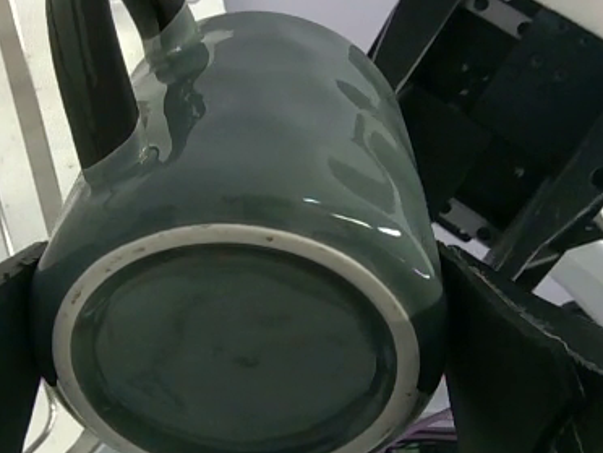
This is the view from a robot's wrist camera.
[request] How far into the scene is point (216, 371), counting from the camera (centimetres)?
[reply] About 12.6 cm.
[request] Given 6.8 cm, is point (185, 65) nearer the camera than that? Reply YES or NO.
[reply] NO
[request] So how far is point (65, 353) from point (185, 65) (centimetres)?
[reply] ~6.8 cm
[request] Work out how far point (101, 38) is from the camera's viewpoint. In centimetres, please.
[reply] Point (101, 38) sits about 11.4 cm away.
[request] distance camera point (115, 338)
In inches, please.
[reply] Estimated at 4.7 in.
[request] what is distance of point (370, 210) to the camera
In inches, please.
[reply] That's 4.4 in.
